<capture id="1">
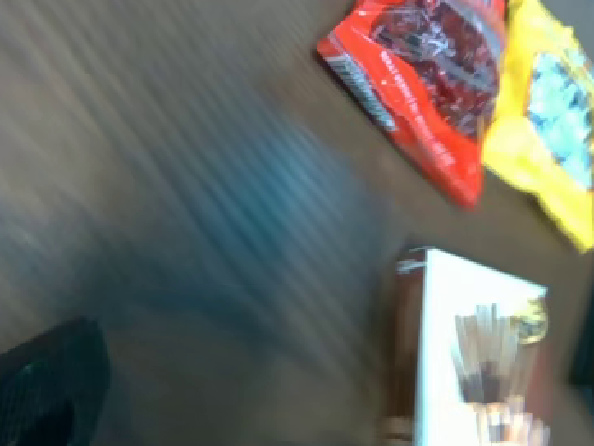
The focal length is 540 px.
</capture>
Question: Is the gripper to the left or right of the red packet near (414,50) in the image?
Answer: left

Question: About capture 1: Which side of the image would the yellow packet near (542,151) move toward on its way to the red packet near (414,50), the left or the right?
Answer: left

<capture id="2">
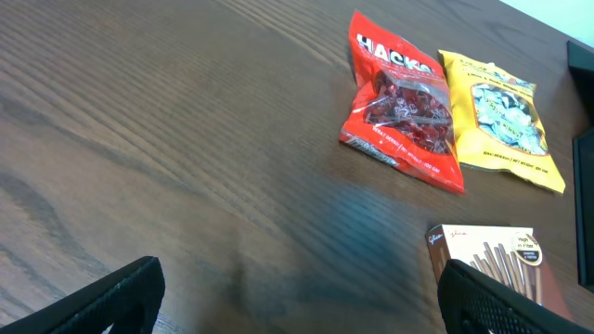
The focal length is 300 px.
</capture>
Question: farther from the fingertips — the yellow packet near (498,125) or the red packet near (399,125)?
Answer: yellow packet

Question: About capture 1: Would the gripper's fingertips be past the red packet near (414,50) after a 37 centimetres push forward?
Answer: yes

